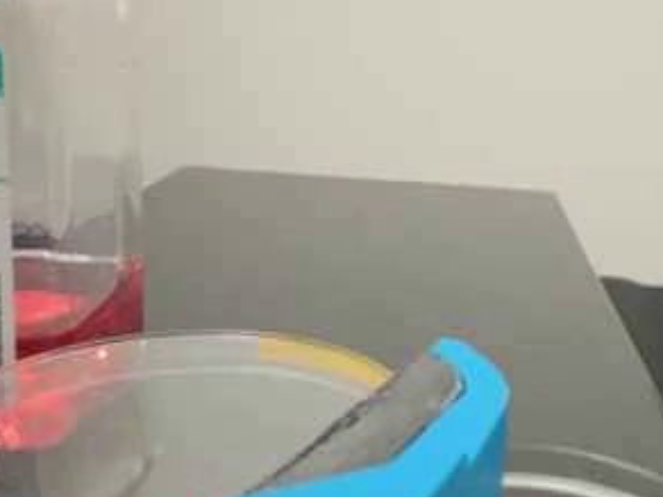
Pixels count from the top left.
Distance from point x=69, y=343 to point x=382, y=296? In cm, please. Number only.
16.2
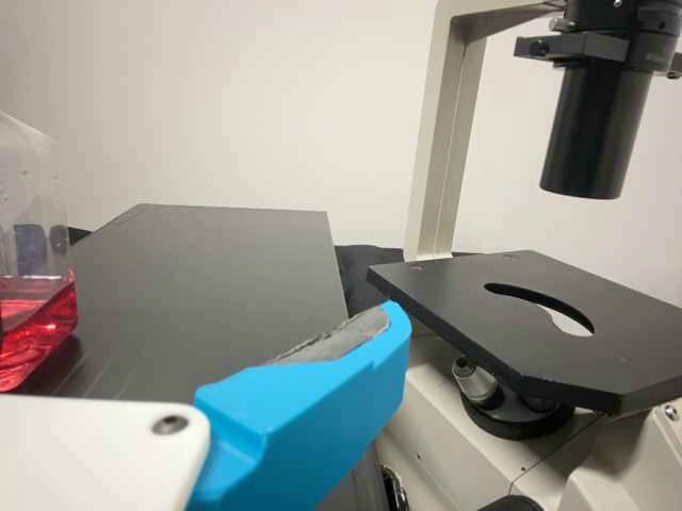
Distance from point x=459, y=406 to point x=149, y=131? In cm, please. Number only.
89.2
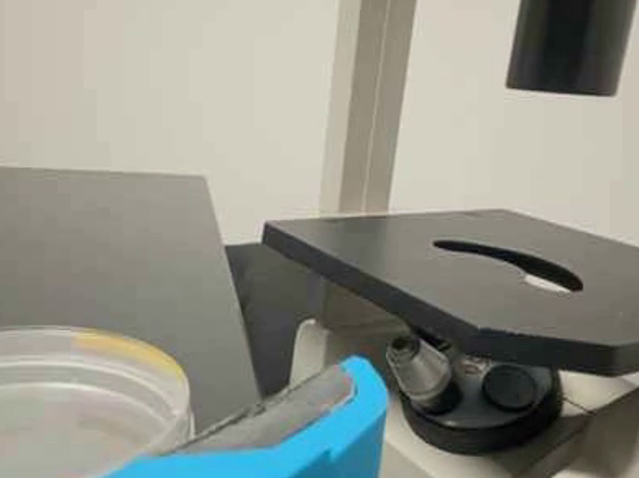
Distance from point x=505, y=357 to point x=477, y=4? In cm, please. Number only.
87.9
